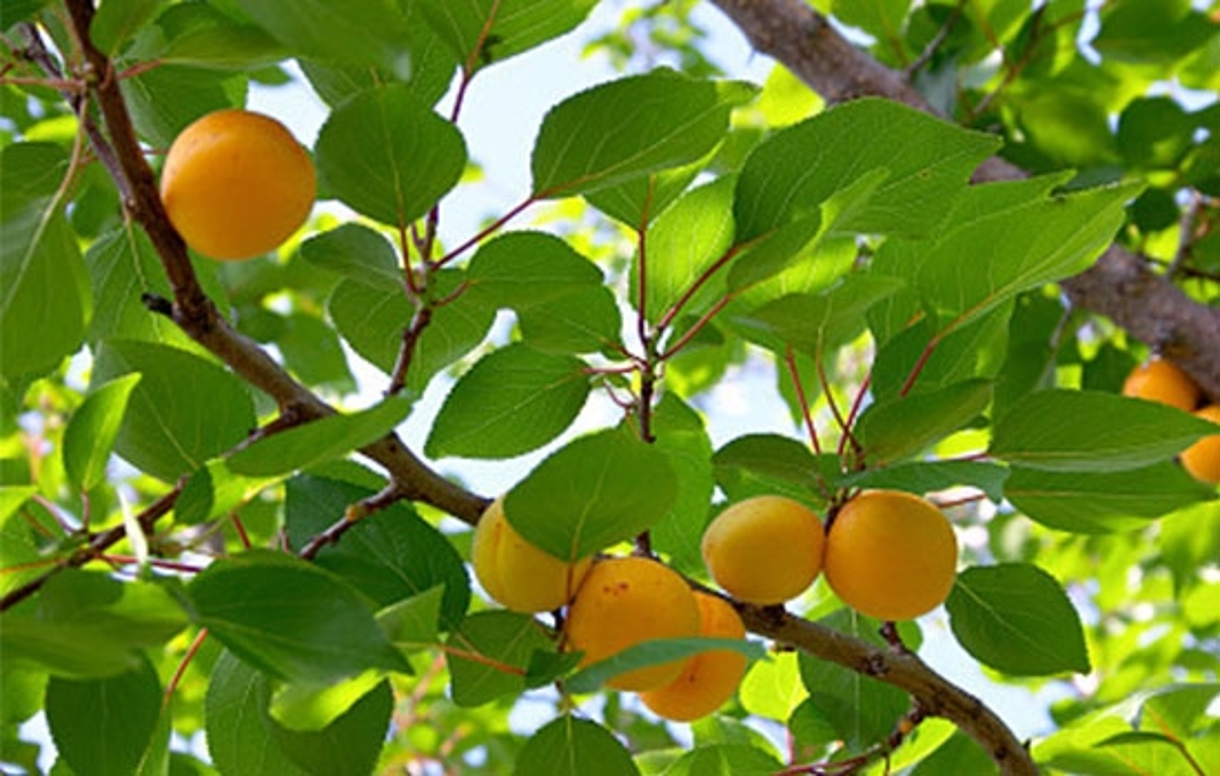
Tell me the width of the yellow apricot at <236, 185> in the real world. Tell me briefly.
It measures about 4.1 cm.

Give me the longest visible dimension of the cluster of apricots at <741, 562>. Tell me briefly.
13.7 cm or so.

